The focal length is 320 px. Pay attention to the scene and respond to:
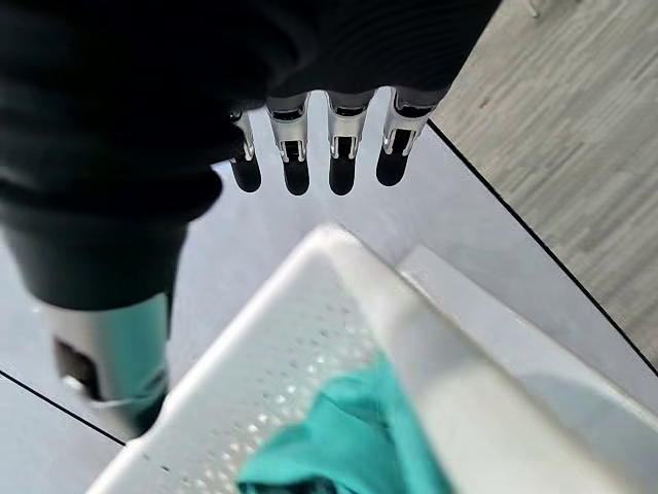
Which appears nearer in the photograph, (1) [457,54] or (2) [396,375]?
(1) [457,54]

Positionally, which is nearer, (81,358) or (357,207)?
(81,358)

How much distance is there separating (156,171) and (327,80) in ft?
0.155

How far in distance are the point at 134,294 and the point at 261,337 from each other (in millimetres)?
166

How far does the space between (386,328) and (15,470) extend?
73.7cm

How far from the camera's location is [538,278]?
0.425 metres

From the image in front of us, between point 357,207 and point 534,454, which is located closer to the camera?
point 534,454

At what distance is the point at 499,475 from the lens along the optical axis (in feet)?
0.336

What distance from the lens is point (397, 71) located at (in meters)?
0.074

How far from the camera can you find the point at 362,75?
0.243ft

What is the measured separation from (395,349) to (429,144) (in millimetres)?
347

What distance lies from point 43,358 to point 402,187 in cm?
52.9

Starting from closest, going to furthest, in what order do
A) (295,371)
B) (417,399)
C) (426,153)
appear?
(417,399)
(295,371)
(426,153)

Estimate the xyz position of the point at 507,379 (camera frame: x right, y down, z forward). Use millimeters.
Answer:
(57, 35, 96)

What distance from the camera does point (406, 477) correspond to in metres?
0.102

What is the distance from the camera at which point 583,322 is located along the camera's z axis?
44.0 cm

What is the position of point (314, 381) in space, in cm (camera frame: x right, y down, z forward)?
(0.1, 8.2, 22.2)

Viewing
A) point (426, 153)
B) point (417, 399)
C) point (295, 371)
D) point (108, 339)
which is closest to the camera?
point (108, 339)

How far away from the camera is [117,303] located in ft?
0.197

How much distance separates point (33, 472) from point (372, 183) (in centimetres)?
70.9

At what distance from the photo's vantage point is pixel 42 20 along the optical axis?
1.45 inches

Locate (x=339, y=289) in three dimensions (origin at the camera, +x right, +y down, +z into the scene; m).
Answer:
(0.017, 0.018, 0.209)

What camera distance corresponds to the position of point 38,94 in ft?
0.127
